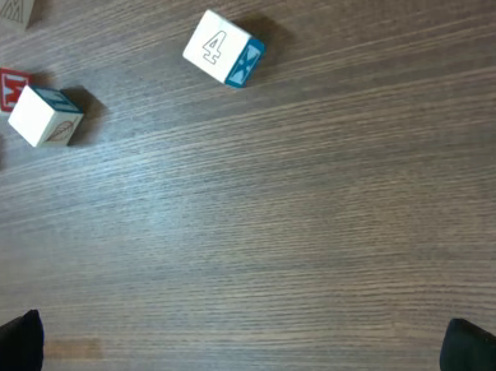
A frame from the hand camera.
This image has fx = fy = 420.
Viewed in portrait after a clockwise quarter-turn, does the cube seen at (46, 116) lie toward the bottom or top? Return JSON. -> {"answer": "top"}
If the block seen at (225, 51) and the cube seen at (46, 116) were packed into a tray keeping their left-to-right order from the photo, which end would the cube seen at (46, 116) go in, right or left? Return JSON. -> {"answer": "left"}
